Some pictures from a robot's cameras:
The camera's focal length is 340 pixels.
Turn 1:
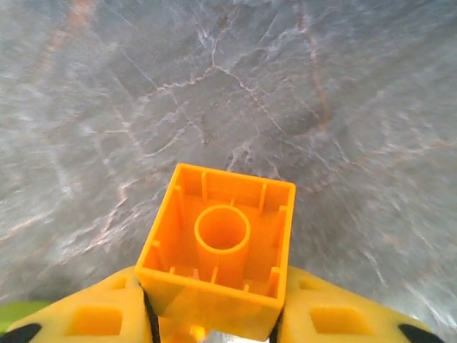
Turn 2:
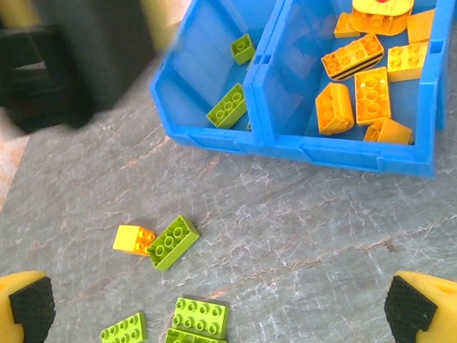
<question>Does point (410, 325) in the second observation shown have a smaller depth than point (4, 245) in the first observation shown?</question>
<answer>yes</answer>
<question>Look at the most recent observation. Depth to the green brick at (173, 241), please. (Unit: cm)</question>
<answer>41 cm</answer>
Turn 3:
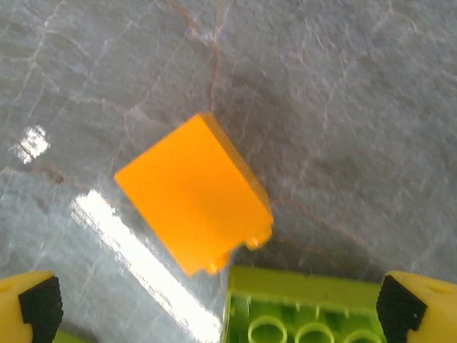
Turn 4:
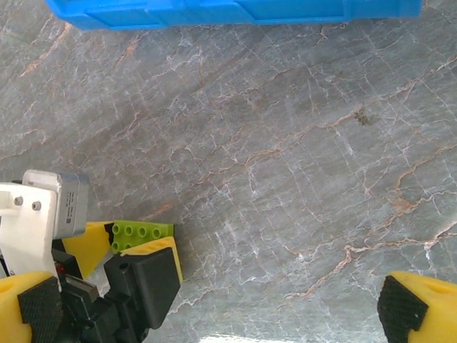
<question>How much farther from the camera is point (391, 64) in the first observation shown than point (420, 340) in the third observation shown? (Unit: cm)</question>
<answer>3 cm</answer>
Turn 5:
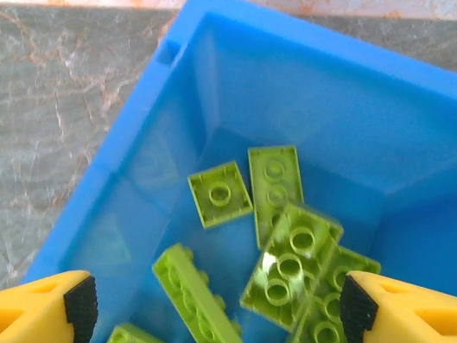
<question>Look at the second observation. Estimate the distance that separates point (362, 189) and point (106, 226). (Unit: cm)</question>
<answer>37 cm</answer>
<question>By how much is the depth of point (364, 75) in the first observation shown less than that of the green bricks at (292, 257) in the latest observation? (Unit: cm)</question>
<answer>8 cm</answer>
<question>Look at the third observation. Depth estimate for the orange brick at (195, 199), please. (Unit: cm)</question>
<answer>10 cm</answer>
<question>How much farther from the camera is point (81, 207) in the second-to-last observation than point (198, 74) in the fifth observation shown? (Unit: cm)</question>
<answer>7 cm</answer>
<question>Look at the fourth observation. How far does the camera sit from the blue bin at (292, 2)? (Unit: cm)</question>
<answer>22 cm</answer>
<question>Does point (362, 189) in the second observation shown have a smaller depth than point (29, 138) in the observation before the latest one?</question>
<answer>yes</answer>
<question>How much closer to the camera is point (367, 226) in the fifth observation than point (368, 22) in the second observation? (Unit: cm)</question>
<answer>17 cm</answer>
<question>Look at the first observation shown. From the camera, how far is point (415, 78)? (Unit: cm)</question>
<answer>10 cm</answer>
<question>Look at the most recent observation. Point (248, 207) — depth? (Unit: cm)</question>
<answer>21 cm</answer>
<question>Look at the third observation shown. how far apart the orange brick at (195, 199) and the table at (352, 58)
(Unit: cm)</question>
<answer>7 cm</answer>
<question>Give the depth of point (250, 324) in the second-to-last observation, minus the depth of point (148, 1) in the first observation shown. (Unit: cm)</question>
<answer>15 cm</answer>
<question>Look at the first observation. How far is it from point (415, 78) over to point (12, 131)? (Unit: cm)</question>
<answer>15 cm</answer>
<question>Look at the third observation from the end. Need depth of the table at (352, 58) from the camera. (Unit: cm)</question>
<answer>12 cm</answer>
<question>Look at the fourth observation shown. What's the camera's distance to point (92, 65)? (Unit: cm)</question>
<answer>36 cm</answer>
